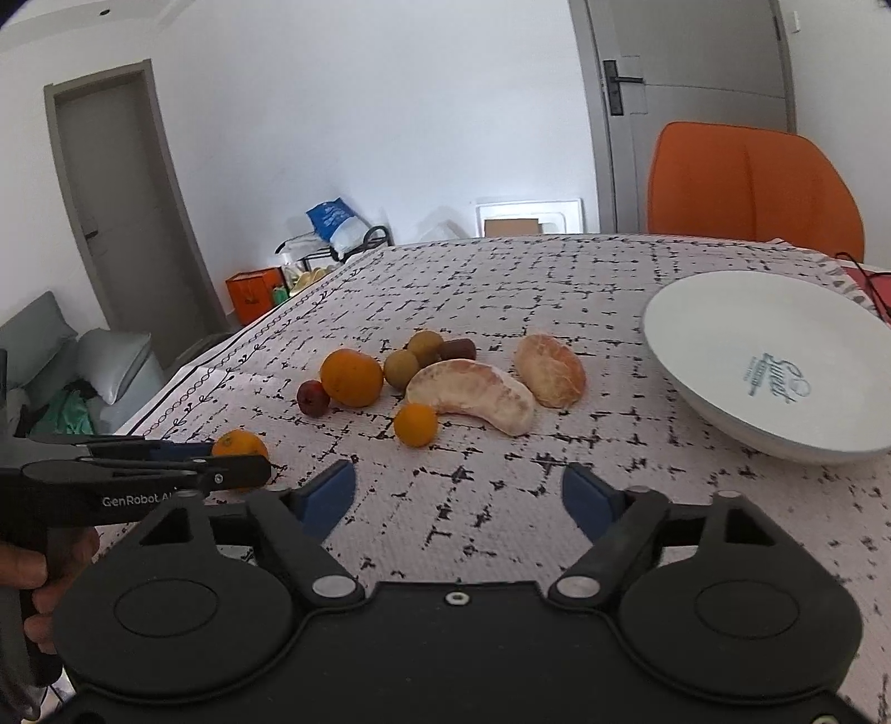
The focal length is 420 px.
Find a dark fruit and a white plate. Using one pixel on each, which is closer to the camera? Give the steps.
Dark fruit: pixel (313, 400), depth ≈ 27.3 cm
White plate: pixel (787, 365), depth ≈ 21.8 cm
Comparison: 21.8 < 27.3
Closer to the camera: white plate
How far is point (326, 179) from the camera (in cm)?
191.9
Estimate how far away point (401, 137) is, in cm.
167.5
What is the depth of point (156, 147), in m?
1.80
